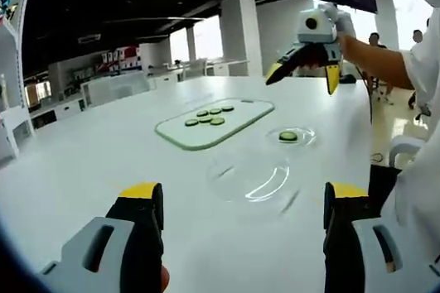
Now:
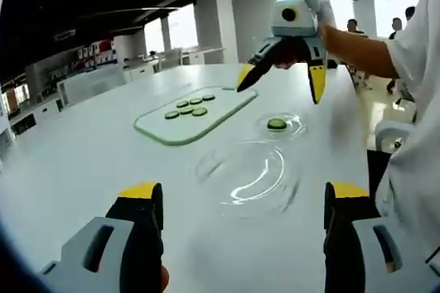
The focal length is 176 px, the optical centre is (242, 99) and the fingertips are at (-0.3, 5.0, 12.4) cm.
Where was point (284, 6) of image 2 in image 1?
[307, 16]
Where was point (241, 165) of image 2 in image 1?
[249, 171]
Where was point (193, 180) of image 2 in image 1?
[203, 183]
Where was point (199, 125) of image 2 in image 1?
[216, 133]
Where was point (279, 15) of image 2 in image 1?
[303, 24]
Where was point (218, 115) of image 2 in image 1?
[235, 125]
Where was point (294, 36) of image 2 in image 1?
[315, 43]
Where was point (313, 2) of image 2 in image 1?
[332, 13]
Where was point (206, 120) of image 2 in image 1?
[223, 129]
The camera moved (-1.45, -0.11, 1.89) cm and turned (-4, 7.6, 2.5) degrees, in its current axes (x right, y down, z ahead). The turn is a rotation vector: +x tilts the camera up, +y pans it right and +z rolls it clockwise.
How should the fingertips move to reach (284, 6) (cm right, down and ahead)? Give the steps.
Match in image 1: (307, 16)
Lens distortion: too large to triangulate
Estimated depth ≈ 24.0 cm
Right of the camera ≈ 6.6 cm
Down from the camera ≈ -14.4 cm
From the fingertips = (right, down, depth) − fingertips = (6.6, -14.4, 24.0) − (-0.3, 5.0, 12.4) = (6.9, -19.4, 11.6) cm
If I closed now, would that point be between the fingertips? no
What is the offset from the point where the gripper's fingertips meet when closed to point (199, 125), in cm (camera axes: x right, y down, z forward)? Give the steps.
Match in image 1: (216, 133)
Lens distortion: small
Without the rotation = (216, 133) rotated by (4, -7.6, -2.5) degrees = (193, 123)
Parallax in x = 193 − 199 = -6 px, too small to triangulate
Estimated depth ≈ 30.4 cm
Right of the camera ≈ -7.7 cm
Down from the camera ≈ 4.7 cm
From the fingertips = (right, down, depth) − fingertips = (-7.7, 4.7, 30.4) − (-0.3, 5.0, 12.4) = (-7.4, -0.3, 18.0) cm
If I closed now, would that point be between the fingertips? no
